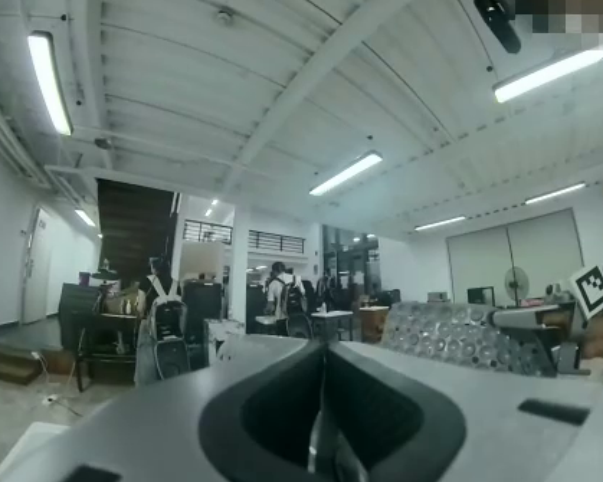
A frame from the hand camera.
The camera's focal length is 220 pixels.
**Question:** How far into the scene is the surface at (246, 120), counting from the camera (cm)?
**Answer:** Looks like 207.4 cm.

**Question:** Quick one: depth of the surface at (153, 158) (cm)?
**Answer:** The surface at (153, 158) sits about 263.9 cm away.

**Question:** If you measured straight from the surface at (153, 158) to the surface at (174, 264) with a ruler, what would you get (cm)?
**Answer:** They're about 153.7 cm apart.

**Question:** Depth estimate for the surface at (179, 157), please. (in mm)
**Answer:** Maybe 2663 mm.

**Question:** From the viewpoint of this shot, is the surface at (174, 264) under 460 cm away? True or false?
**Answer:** True.

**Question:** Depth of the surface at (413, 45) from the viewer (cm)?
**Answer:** 115.6 cm, roughly.

